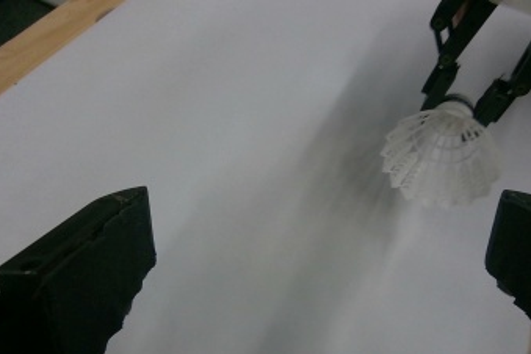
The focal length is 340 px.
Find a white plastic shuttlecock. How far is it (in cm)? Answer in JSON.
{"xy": [440, 165], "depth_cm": 22.0}
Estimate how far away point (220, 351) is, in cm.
22.2
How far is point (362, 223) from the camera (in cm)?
26.8
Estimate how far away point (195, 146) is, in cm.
30.6
